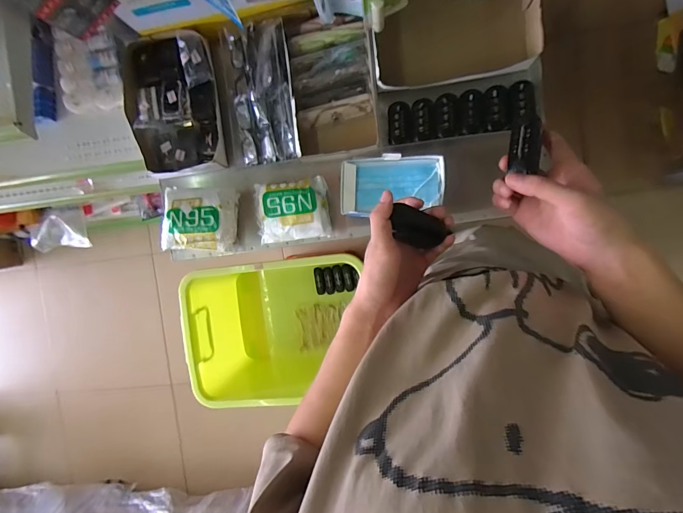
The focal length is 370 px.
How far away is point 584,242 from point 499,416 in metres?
0.21

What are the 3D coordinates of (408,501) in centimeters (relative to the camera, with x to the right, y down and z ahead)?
(3.9, 14.2, 21.2)

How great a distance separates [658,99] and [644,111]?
6.0cm

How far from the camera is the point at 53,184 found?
117.4cm

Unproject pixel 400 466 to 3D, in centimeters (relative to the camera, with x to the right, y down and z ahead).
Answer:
(3.8, 13.6, 23.7)

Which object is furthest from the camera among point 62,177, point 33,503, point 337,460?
point 33,503

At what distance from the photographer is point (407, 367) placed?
331 mm

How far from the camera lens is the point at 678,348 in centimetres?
33.3

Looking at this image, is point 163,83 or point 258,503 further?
point 163,83

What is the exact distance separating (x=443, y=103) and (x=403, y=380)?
556 mm

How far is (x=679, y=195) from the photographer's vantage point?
1.30m

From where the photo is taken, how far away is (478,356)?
29.7cm

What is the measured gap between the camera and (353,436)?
28.9cm

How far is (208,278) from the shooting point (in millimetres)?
1099

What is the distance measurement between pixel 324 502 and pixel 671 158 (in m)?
1.70

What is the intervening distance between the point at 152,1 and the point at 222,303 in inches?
31.48

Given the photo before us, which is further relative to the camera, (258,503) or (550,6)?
(550,6)

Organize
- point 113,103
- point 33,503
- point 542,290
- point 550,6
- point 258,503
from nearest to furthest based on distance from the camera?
point 258,503 → point 542,290 → point 113,103 → point 550,6 → point 33,503

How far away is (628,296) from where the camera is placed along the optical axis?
35.6 centimetres

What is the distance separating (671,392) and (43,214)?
1.99 m

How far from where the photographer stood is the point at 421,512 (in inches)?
8.03

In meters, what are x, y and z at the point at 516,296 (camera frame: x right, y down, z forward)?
(0.168, 0.038, 0.351)

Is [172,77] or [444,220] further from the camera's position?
[172,77]
